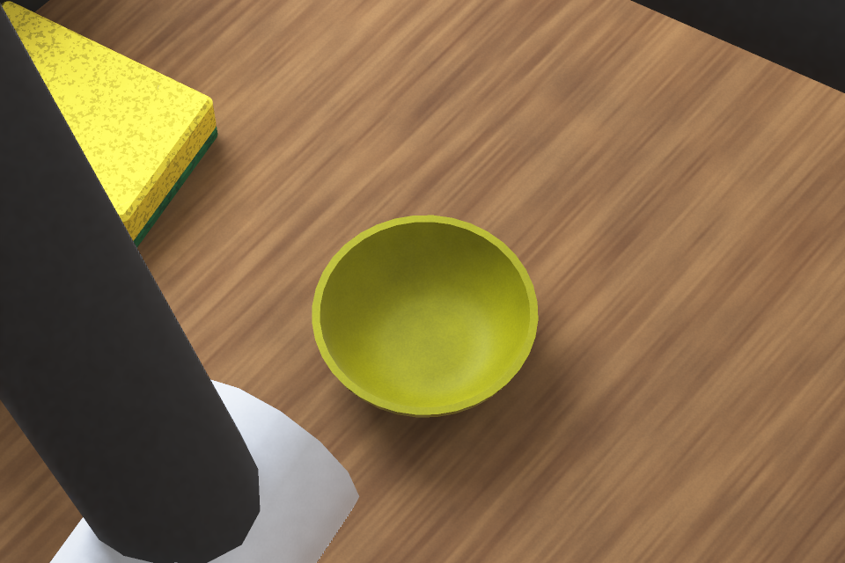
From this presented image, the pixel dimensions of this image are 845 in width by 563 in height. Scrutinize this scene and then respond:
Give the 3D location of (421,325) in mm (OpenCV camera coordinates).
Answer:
(-1, 17, 838)

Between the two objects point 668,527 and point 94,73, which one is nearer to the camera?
point 668,527

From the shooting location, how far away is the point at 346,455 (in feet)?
2.68

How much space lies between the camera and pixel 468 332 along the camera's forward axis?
837 mm

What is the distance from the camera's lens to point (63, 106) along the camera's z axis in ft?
2.83

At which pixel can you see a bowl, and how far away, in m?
(424,316), 0.840 m

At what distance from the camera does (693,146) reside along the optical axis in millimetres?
881

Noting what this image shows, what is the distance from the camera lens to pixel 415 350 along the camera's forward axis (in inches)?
32.80

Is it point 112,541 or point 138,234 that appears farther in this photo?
point 138,234

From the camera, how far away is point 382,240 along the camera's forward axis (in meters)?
0.84

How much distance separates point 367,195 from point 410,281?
4.6 centimetres

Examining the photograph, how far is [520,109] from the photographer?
2.921 ft

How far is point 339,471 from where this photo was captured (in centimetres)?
64.7

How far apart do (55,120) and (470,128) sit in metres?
0.40

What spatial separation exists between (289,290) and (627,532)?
16.2cm

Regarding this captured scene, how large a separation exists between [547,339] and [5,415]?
8.16 inches

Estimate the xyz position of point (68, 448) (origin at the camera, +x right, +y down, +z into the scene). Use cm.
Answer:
(-9.2, 4.3, 57.0)

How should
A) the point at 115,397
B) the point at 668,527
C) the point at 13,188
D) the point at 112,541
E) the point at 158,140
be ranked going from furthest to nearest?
the point at 158,140 > the point at 668,527 > the point at 112,541 > the point at 115,397 > the point at 13,188
